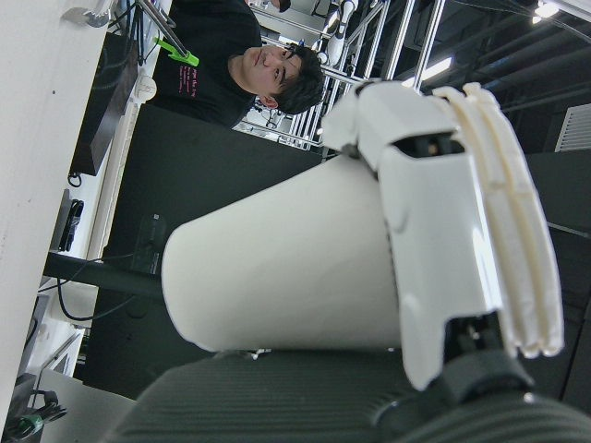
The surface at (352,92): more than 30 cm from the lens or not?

No.

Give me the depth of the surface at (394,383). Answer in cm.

11.4 cm.

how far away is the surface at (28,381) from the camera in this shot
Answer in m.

About 0.747 m.

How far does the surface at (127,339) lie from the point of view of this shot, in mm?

782 mm from the camera.

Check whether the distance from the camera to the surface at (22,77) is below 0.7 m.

Yes.

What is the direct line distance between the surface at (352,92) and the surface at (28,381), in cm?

Estimated: 83.2 cm.

